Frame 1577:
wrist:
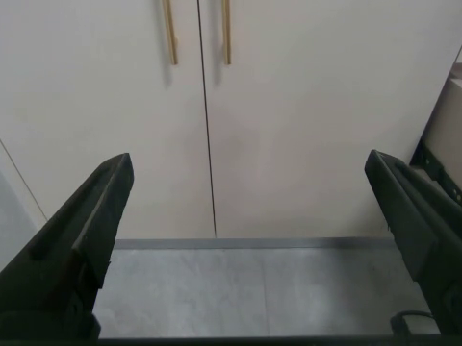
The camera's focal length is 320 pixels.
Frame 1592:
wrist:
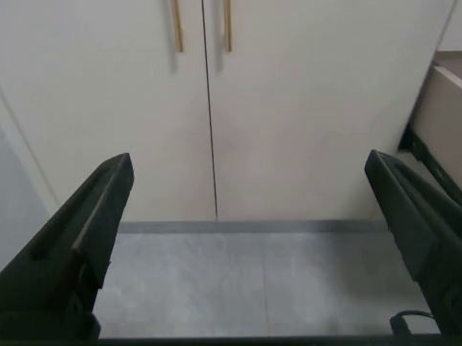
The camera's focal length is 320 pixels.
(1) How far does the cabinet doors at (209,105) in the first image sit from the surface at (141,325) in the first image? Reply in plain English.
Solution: About 564 millimetres.
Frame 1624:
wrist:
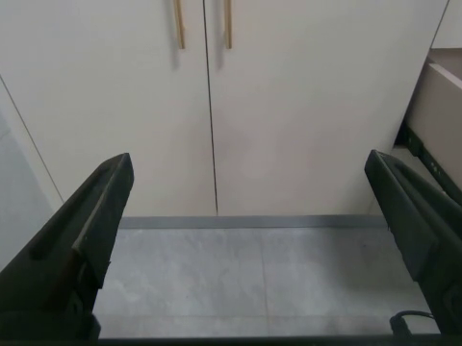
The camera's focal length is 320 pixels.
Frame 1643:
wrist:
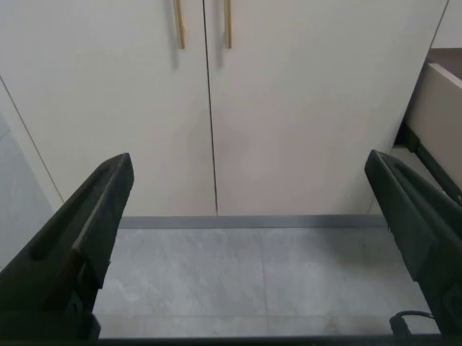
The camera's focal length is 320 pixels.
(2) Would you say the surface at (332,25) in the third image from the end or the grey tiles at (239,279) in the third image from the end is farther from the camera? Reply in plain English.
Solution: The grey tiles at (239,279) in the third image from the end.
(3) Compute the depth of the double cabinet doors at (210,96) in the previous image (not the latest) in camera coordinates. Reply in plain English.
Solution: Maybe 641 millimetres.
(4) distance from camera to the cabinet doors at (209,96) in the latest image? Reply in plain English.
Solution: That's 642 millimetres.
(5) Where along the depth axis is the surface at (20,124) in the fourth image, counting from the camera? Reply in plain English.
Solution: 678 millimetres from the camera.
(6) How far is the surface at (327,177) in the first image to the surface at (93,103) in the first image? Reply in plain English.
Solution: The distance is about 488 millimetres.
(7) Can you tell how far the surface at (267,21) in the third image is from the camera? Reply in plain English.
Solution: Approximately 547 millimetres.
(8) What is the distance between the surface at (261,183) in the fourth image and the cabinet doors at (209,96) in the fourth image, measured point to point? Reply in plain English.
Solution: Close to 270 millimetres.
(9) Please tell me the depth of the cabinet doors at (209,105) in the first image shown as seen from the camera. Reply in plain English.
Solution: Depth: 563 millimetres.
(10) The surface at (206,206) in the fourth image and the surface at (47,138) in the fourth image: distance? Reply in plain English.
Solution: 418 millimetres or so.
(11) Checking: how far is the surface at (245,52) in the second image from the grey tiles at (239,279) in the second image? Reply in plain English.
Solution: That's roughly 589 millimetres.
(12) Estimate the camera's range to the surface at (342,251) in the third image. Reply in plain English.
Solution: The surface at (342,251) in the third image sits about 915 millimetres away.
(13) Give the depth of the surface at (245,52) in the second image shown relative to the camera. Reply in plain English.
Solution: It's roughly 561 millimetres from the lens.
